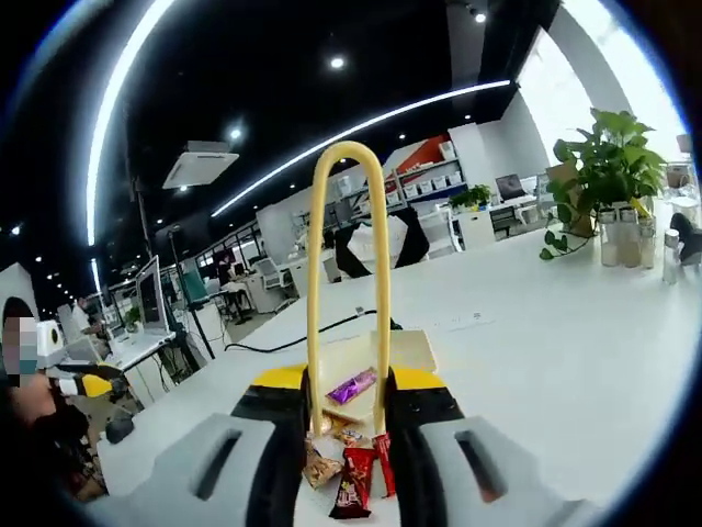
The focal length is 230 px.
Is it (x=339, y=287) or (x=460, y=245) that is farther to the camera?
(x=460, y=245)

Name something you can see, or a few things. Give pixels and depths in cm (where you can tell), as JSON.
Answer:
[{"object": "purple candy", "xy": [353, 387], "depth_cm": 29.0}, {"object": "container", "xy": [408, 349], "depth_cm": 34.2}, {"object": "snacks", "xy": [353, 467]}]

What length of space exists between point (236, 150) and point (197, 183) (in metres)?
0.813

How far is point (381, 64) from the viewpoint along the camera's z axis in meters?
2.051

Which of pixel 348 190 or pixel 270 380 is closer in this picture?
pixel 270 380

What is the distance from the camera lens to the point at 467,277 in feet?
1.936

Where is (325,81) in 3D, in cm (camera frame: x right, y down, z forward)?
(-28.4, -224.6, 223.2)

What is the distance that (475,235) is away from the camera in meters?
2.314

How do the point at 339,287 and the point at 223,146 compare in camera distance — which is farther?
the point at 223,146

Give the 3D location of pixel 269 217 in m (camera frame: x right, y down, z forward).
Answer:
(-1.883, -1.049, 5.246)

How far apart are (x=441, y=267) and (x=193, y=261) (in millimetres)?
5441

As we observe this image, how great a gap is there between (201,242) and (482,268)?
2008 millimetres

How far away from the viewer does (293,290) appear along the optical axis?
411.7 centimetres

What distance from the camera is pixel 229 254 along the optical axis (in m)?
4.799

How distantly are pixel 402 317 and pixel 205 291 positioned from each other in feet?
5.410

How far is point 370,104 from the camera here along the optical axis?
3034 mm

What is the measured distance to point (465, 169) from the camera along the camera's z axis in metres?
3.972

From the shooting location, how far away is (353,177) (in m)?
5.166
